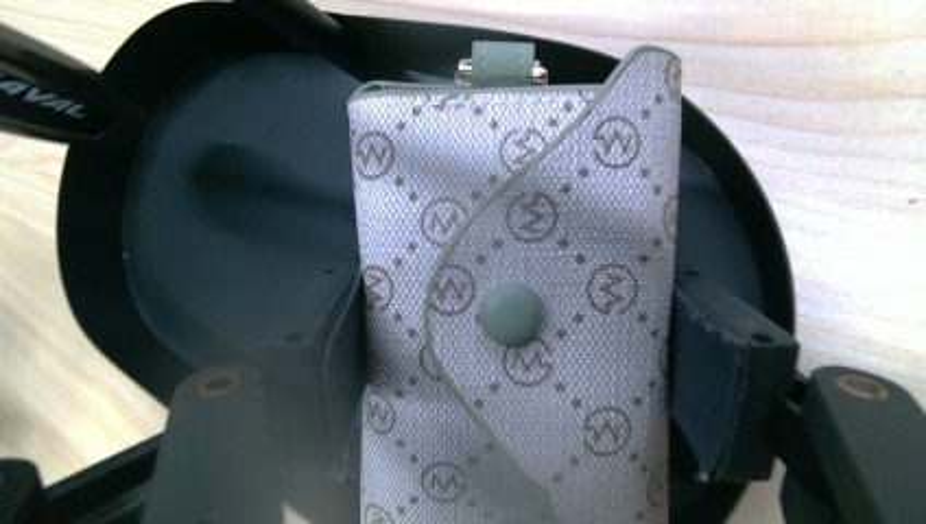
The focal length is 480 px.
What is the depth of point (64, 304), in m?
0.261
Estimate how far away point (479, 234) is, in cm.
7.8
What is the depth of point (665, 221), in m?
0.078
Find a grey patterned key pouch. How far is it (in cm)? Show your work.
Location: (516, 180)
Opposite edges: (365, 286), (669, 286)
Size in pixels = 669 - 365 = 304 px
True size: about 5.2 cm
Distance = focal length * true size / size in pixels = 480 * 5.2 / 304 = 8.2 cm
